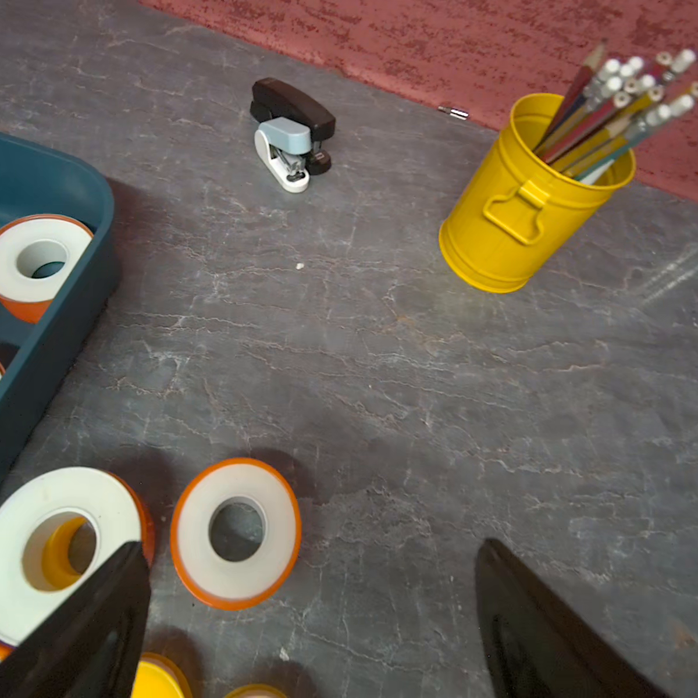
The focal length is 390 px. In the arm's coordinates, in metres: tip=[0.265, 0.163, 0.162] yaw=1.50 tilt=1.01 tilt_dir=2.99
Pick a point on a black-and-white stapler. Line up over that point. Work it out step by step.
Black-and-white stapler: at (289, 135)
Spot straight below the gripper: (276, 580)
Offset right in the image ≈ -0.004 m
Offset up in the image ≈ 0.303 m
Image right, in the arm's axes = (cos(yaw), sin(yaw)) = (cos(1.50), sin(1.50)) = (0.071, 0.997)
Image up, in the arm's axes = (-sin(yaw), cos(yaw)) = (-0.997, 0.071)
Move = offset right × image right + offset up × image up = -0.004 × (0.071, 0.997) + 0.303 × (-0.997, 0.071) = (-0.302, 0.018) m
Target = tip + move = (0.265, 0.163) + (-0.302, 0.018) = (-0.037, 0.181) m
Distance to move = √((-0.302)² + 0.018²) = 0.303 m
Lined up already (within 0.02 m)? 0.303 ≥ 0.02, so no
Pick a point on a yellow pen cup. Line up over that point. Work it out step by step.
Yellow pen cup: at (523, 205)
Spot straight below the gripper: (276, 580)
Offset right in the image ≈ 0.161 m
Offset up in the image ≈ 0.216 m
Image right, in the arm's axes = (cos(yaw), sin(yaw)) = (cos(1.50), sin(1.50)) = (0.071, 0.997)
Image up, in the arm's axes = (-sin(yaw), cos(yaw)) = (-0.997, 0.071)
Move = offset right × image right + offset up × image up = 0.161 × (0.071, 0.997) + 0.216 × (-0.997, 0.071) = (-0.204, 0.176) m
Target = tip + move = (0.265, 0.163) + (-0.204, 0.176) = (0.061, 0.339) m
Distance to move = √((-0.204)² + 0.176²) = 0.269 m
Lined up already (within 0.02 m)? 0.269 ≥ 0.02, so no
